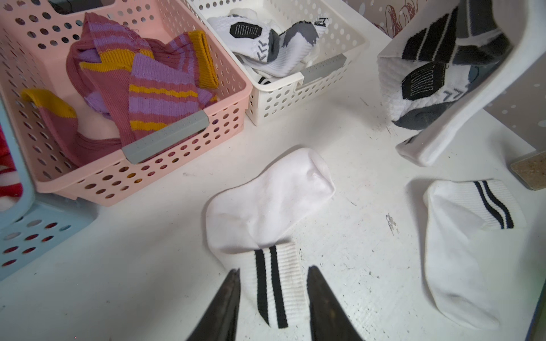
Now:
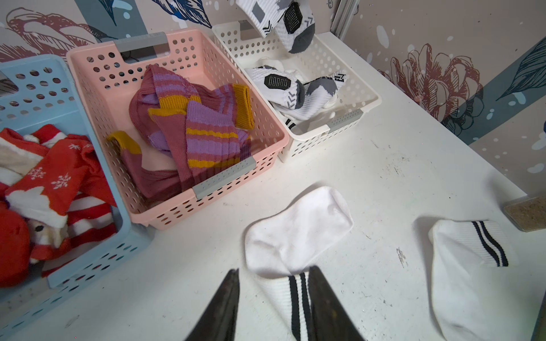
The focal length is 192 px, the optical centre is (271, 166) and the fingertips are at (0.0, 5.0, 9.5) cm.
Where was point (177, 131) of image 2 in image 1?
[119, 89]
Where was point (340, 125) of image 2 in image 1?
[318, 73]
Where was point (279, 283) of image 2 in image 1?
[243, 258]
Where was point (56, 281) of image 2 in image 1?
out of view
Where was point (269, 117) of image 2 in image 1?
[230, 67]
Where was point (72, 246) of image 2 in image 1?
out of view
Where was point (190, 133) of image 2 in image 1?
[134, 90]
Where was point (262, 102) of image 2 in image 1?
[222, 51]
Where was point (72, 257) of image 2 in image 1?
out of view
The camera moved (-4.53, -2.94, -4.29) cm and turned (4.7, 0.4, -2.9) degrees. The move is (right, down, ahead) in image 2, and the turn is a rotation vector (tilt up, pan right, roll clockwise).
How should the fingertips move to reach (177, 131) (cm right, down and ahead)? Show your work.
Match in image 1: (119, 89)
Lens distortion: small
With the camera's turn undone = (119, 89) rotated by (-4.7, -0.4, 2.9) degrees = (125, 99)
Shift in x = 125 - 177 = -52 px
Pixels from centre = 125 - 271 = -146 px
Depth = (focal length * move right - pixels from centre * move ahead) / shift = (192 * (-4.53) - (-146) * (-4.29)) / (-52) = (-869.76 - 626.34) / (-52) = -1496.1 / (-52) = 28.8 cm
Right of the camera: about -14.1 cm
Down from the camera: about -4.9 cm
From the fingertips = (right, down, depth) - fingertips = (-14.1, -4.9, 28.8) - (0.0, 5.0, 9.5) = (-14.1, -9.9, 19.3) cm
Would the fingertips close on that exact spot? no
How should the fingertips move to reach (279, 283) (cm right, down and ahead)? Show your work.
Match in image 1: (243, 258)
Lens distortion: small
With the camera's turn undone = (243, 258) rotated by (-4.7, -0.4, 2.9) degrees = (235, 277)
Shift in x = 235 - 279 = -44 px
Pixels from centre = 235 - 271 = -36 px
Depth = (focal length * move right - pixels from centre * move ahead) / shift = (192 * (-4.53) - (-36) * (-4.29)) / (-44) = (-869.76 - 154.44) / (-44) = -1024.2 / (-44) = 23.3 cm
Right of the camera: about 0.9 cm
Down from the camera: about 13.4 cm
From the fingertips = (right, down, depth) - fingertips = (0.9, 13.4, 23.3) - (0.0, 5.0, 9.5) = (0.9, 8.4, 13.8) cm
Would the fingertips close on that exact spot? no
